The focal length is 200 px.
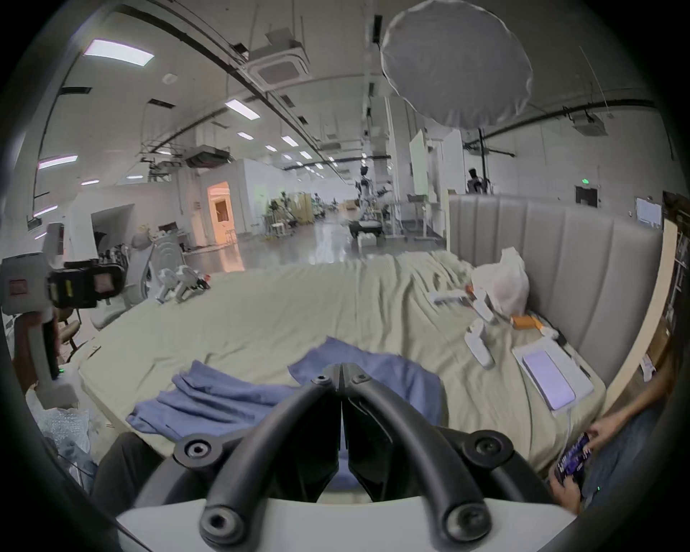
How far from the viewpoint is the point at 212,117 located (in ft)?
11.319

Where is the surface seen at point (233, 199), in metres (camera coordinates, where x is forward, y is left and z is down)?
(6.404, 4.072, -2.800)

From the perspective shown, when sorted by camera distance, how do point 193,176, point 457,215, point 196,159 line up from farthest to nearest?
point 193,176, point 196,159, point 457,215

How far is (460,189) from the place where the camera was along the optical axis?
2.324 meters

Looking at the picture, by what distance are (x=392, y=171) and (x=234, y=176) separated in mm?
5480

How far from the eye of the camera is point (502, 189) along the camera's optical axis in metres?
6.464

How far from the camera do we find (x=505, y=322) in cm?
47.4

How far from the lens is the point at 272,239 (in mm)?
5741

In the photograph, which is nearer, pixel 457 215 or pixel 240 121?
pixel 457 215

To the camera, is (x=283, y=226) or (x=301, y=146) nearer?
(x=283, y=226)

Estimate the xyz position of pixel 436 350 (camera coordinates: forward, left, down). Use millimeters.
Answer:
(439, -220, 179)

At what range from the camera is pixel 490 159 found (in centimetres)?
639.9

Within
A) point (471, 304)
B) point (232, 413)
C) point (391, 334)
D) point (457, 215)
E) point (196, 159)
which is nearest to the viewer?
point (232, 413)

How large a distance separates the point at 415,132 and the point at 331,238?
13.626 ft

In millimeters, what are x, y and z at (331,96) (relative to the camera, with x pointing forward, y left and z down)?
(5367, 470, -6350)

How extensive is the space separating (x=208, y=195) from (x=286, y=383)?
27.366 ft

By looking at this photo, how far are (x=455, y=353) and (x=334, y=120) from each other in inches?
350.84

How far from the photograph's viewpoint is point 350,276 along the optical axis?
0.942 m

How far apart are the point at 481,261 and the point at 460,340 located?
51.2 centimetres

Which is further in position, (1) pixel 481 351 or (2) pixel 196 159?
(2) pixel 196 159

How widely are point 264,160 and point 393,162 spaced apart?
500.2 cm

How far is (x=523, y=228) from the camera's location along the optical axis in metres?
0.495

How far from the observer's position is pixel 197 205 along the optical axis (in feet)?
20.376
